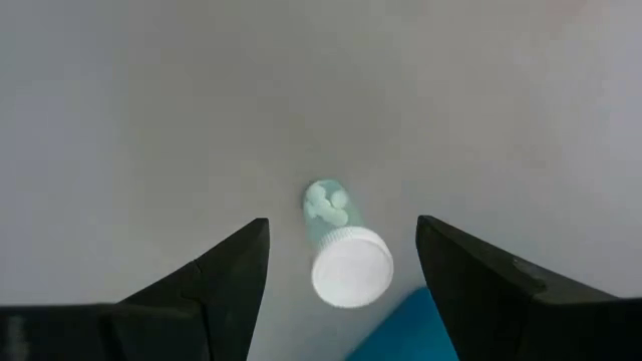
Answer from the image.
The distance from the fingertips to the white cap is 0.5 inches.
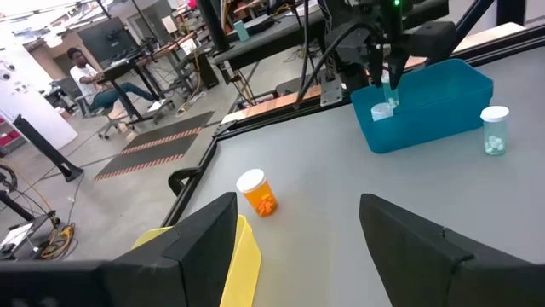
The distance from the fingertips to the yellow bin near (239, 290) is 10.1 inches.
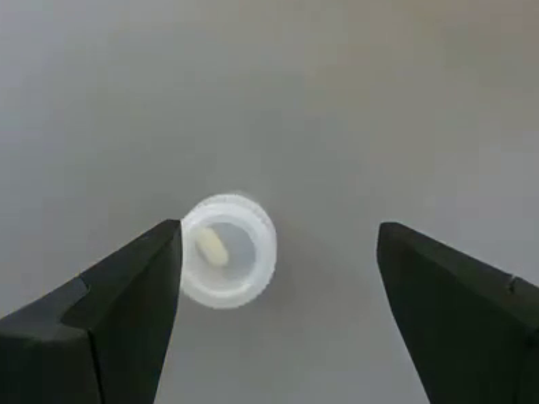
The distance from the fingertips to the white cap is 4.5 inches.
